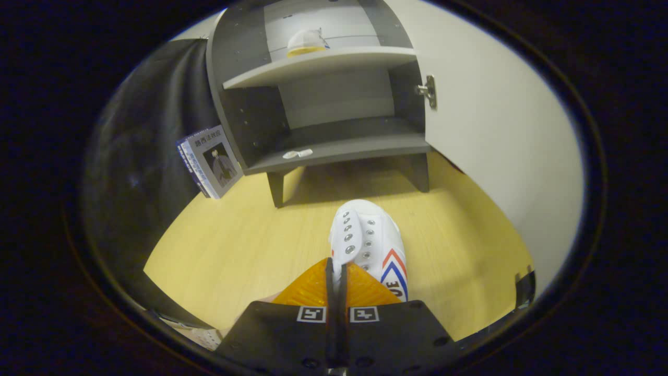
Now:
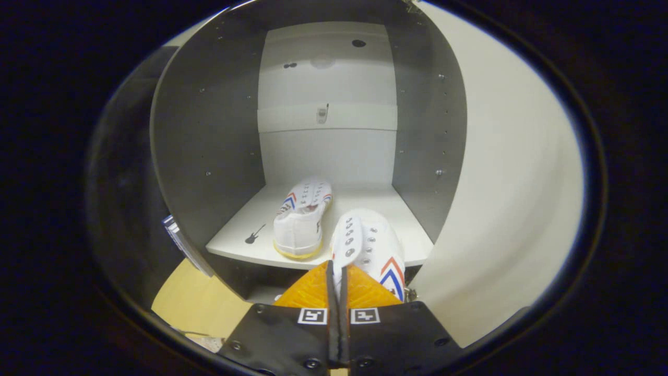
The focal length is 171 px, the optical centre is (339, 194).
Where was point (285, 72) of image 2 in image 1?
[285, 22]
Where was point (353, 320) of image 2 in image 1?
on the gripper
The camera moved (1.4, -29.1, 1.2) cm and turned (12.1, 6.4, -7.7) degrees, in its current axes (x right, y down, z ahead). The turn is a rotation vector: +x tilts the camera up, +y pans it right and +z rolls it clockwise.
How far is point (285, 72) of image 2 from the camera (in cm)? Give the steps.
Match in image 1: (285, 22)
Lens distortion: too large to triangulate
Depth ≈ 30.0 cm
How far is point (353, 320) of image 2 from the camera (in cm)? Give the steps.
Match in image 1: it moves with the camera, so can't triangulate
Depth ≈ 5.7 cm
